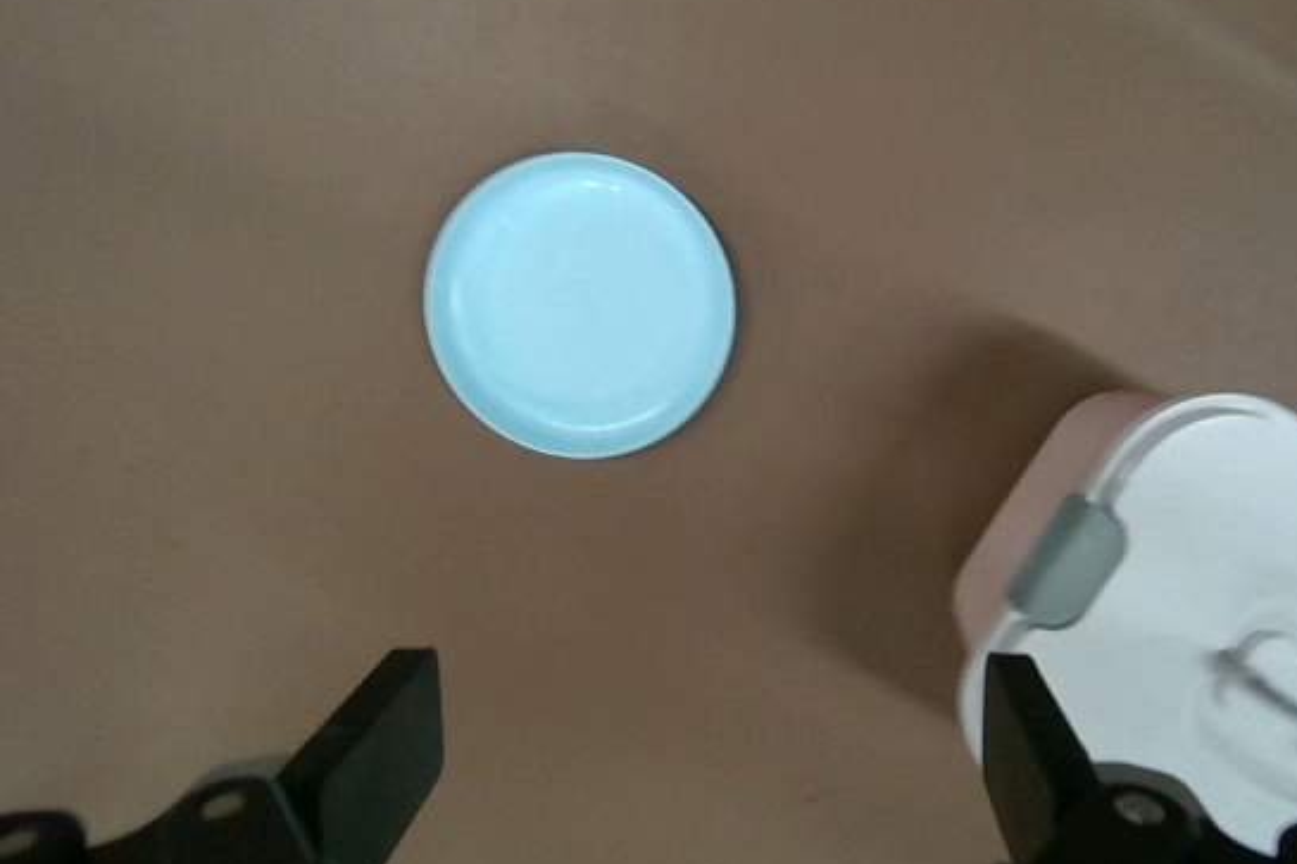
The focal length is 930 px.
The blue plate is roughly 0.187 meters across.
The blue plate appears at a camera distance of 0.567 meters.
